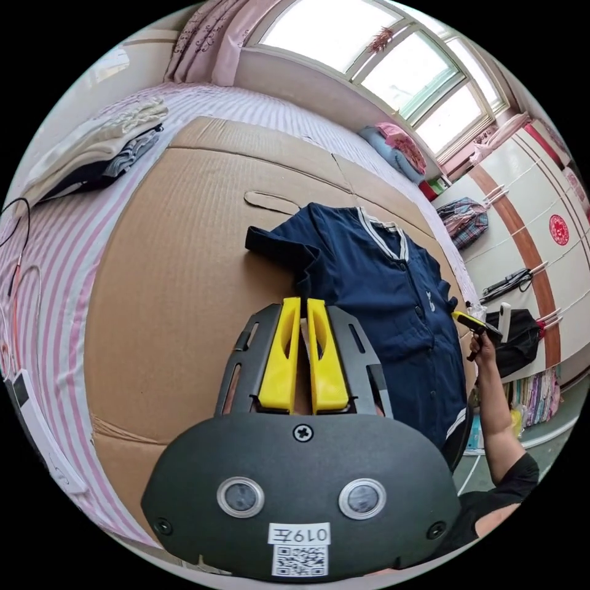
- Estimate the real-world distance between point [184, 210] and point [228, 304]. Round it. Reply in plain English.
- I get 16 centimeters.
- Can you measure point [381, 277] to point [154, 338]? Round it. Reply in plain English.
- Best guess: 37 centimeters.
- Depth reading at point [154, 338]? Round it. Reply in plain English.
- Roughly 13 centimeters.
